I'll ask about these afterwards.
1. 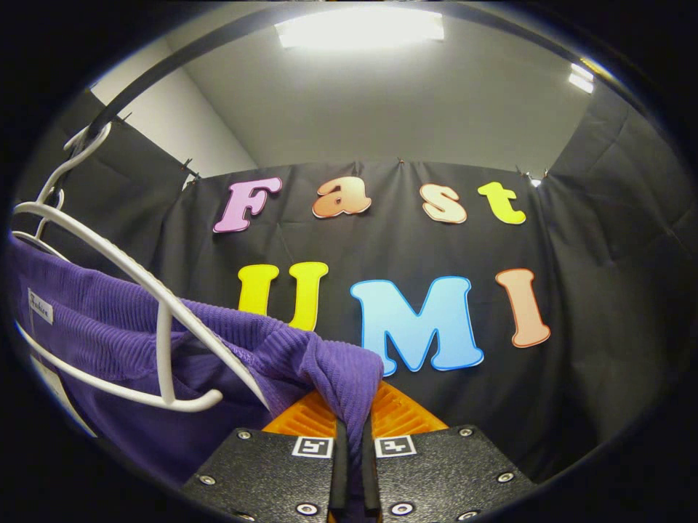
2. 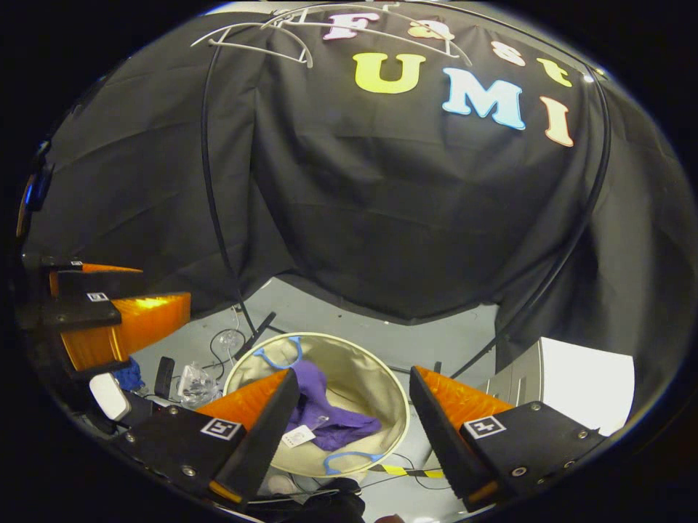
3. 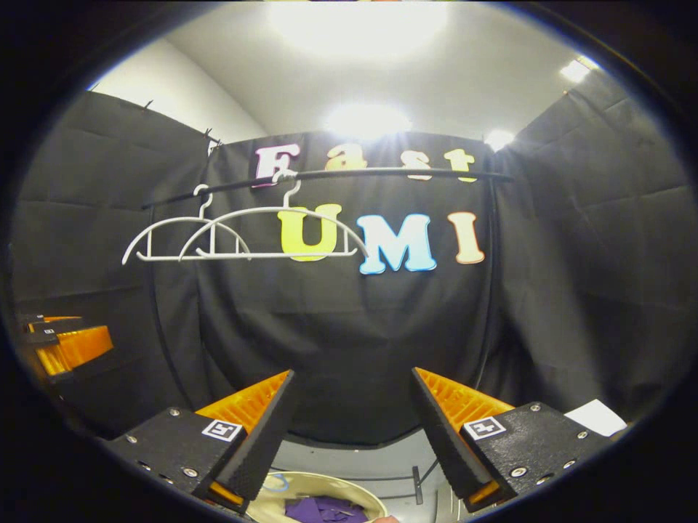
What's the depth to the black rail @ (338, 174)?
approximately 0.417m

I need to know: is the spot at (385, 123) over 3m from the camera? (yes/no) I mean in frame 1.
no

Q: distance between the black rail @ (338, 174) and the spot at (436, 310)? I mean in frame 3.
approximately 0.835m

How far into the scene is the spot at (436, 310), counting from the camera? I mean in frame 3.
approximately 0.989m

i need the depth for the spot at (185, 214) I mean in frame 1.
approximately 0.888m

